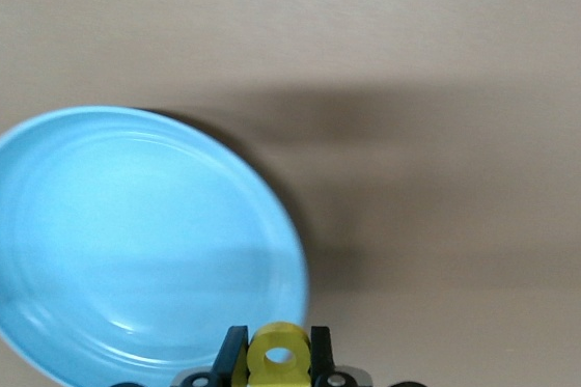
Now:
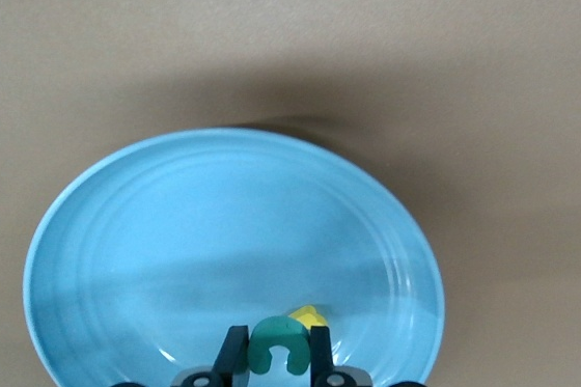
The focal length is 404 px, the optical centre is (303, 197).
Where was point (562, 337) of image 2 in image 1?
[427, 330]
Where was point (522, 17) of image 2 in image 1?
[387, 45]
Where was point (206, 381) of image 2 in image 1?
on the gripper
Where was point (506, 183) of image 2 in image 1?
[376, 185]
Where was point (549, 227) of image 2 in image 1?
[414, 229]
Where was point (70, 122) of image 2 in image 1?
[15, 90]
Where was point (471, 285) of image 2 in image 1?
[346, 272]
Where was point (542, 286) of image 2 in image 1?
[408, 281]
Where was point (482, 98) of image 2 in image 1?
[355, 109]
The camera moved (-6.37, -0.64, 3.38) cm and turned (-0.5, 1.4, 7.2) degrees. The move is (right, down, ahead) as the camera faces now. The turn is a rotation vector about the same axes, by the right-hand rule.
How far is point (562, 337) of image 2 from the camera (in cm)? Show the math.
Same point in image 1: (427, 330)
Lens distortion: small
With the camera's turn undone = (427, 330) rotated by (0.5, -1.4, -7.2) degrees = (431, 309)
Disparity in x = 431 − 562 = -131 px
Pixels from centre = 431 − 303 = 128 px
Depth = (focal length × move right − pixels from centre × move ahead) ÷ disparity = (404 × (-6.37) − 128 × 3.38) ÷ (-131) = (-2573.48 − 432.64) ÷ (-131) = -3006.12 ÷ (-131) = 22.9 cm
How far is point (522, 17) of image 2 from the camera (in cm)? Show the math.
Same point in image 1: (387, 45)
Lens distortion: small
With the camera's turn undone = (387, 45) rotated by (0.5, -1.4, -7.2) degrees = (357, 33)
Disparity in x = 357 − 522 = -165 px
Pixels from centre = 357 − 303 = 54 px
Depth = (focal length × move right − pixels from centre × move ahead) ÷ disparity = (404 × (-6.37) − 54 × 3.38) ÷ (-165) = (-2573.48 − 182.52) ÷ (-165) = -2756 ÷ (-165) = 16.7 cm
